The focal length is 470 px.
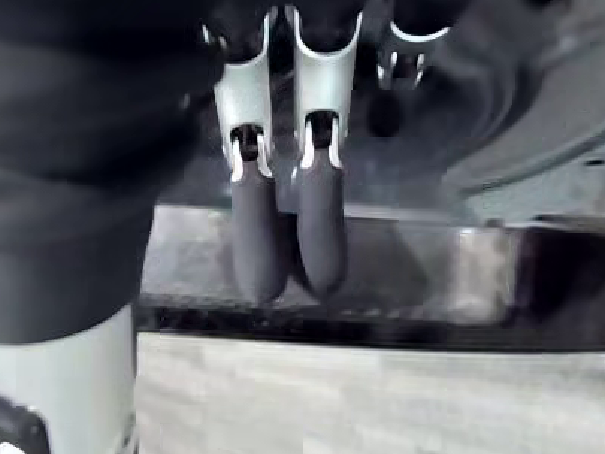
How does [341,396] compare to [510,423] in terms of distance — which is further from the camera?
[341,396]

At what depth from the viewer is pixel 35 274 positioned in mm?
62

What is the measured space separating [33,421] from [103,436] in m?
0.015

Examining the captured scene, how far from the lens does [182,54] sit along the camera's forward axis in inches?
2.35

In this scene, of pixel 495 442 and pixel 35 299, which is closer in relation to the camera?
pixel 35 299

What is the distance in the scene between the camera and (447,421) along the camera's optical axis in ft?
2.164

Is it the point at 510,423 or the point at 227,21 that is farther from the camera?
the point at 510,423

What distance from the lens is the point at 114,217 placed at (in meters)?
0.062

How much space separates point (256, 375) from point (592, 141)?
0.935m

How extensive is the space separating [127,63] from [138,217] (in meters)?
0.022

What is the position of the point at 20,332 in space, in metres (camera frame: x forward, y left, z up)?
(0.067, 0.043, -0.016)

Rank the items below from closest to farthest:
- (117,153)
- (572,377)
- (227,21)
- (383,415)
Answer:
(117,153), (227,21), (572,377), (383,415)

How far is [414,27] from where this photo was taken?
0.369 ft

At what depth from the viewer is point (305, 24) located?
0.371 ft

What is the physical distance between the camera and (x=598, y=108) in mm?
180

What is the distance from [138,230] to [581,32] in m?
0.137

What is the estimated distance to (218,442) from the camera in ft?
3.684

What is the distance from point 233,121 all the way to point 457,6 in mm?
59

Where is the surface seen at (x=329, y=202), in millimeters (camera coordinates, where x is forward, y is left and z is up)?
(132, -7, 7)

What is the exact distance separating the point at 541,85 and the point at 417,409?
2.031 feet

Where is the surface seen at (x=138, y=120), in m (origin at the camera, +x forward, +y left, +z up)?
(0.058, 0.021, 0.014)

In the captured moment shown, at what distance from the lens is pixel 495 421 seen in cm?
60.9

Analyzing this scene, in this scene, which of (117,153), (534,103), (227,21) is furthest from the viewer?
(534,103)
